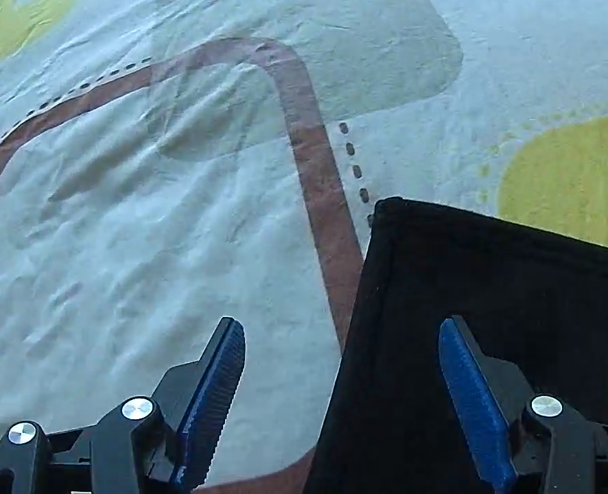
**Looking at this photo, what's the depth of the bed sheet @ (202, 104) (centimetres)?**
20.5 cm or so.

**Please report the distance between the lens and the surface at (514, 374). Measure in centimetres.**
8.8 cm from the camera.

**Depth to the surface at (221, 44), please. Measure in centimetres.**
About 22.3 cm from the camera.

**Which is closer to the camera if you compare the surface at (363, 127) and the surface at (471, 308)?**
It looks like the surface at (471, 308) is nearer.

**depth of the surface at (462, 181)
Measure in centimetres.**
17.5 cm from the camera.

**Could you estimate how far the surface at (517, 330) is from the camera (centimetres)?**
14.2 cm.

